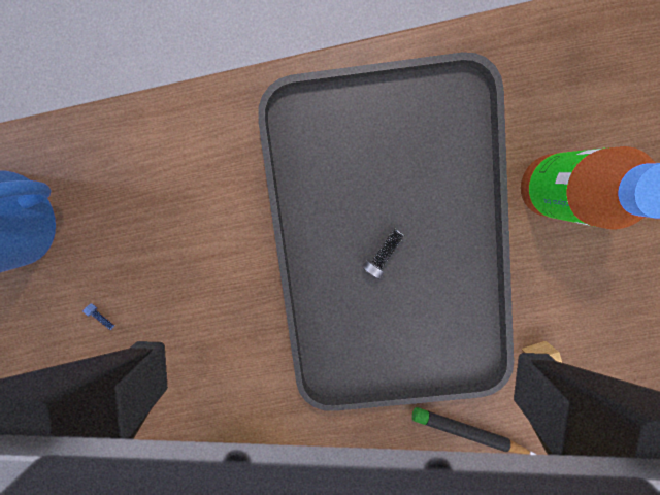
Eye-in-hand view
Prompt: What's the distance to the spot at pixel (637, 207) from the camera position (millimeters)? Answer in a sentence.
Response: Its depth is about 216 millimetres.

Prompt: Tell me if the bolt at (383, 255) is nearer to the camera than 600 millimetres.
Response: Yes

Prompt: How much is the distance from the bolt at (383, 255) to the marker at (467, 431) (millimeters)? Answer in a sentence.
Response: The distance is about 183 millimetres.

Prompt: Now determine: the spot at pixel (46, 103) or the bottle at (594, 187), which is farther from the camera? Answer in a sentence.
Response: The spot at pixel (46, 103), it's more distant.

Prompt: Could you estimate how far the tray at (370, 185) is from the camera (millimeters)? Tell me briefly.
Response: Approximately 325 millimetres.

